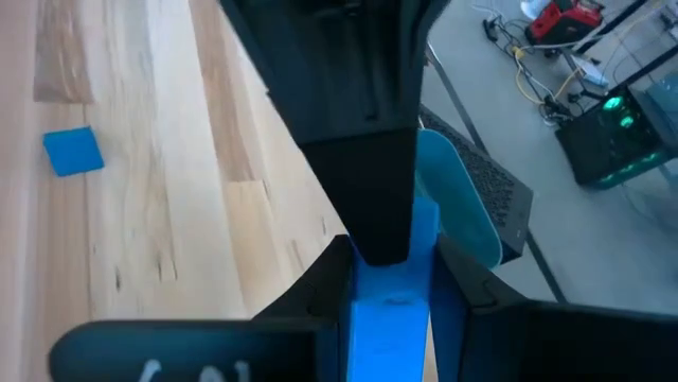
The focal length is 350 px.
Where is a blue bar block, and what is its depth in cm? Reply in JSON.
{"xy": [71, 146], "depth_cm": 25.9}
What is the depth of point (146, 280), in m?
0.25
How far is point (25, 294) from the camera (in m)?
0.22
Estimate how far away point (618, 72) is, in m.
3.27
